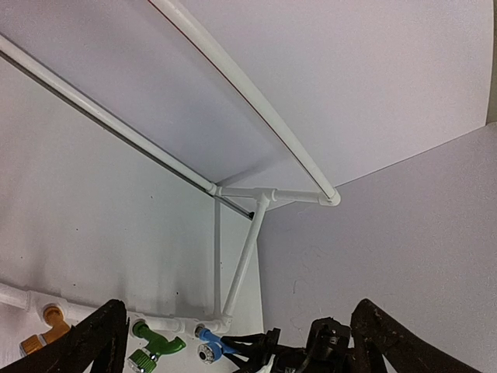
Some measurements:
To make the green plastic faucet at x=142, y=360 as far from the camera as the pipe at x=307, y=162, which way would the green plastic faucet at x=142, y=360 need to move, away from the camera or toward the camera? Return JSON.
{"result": "away from the camera"}
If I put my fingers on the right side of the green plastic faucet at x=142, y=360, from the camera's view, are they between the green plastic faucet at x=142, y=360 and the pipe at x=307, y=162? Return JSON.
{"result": "yes"}
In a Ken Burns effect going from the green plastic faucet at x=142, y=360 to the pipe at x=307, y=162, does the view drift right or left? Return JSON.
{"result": "right"}
